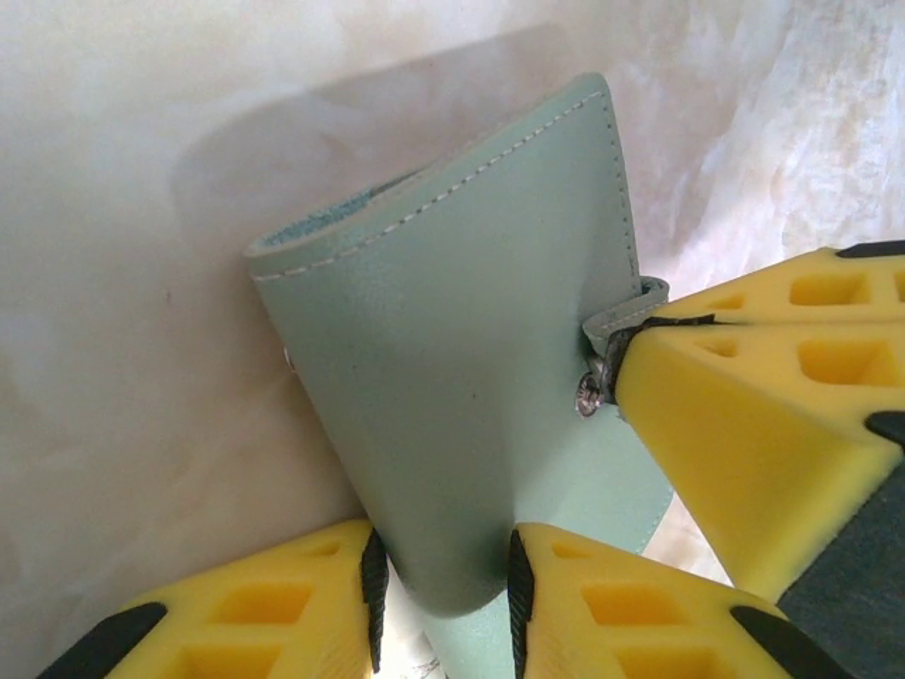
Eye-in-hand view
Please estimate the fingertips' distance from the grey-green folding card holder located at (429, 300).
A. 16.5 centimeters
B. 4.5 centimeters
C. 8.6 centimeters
B
